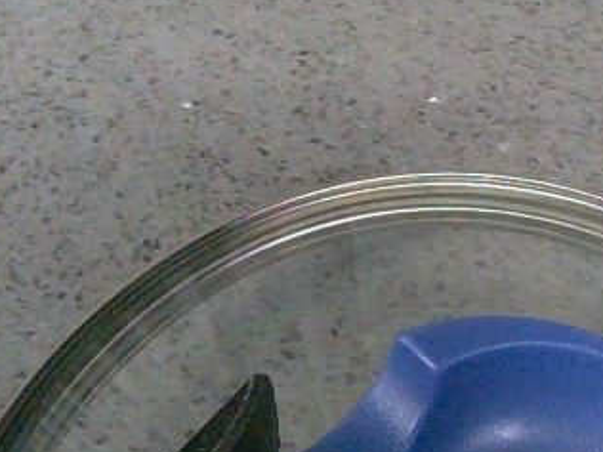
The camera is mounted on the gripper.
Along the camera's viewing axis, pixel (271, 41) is 22.5 cm out.
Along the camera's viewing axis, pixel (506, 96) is 19.8 cm out.
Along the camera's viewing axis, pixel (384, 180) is 15.6 cm out.
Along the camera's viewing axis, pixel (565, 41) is 20.6 cm out.
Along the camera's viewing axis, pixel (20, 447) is 13.3 cm out.
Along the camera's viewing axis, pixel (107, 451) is 16.2 cm out.
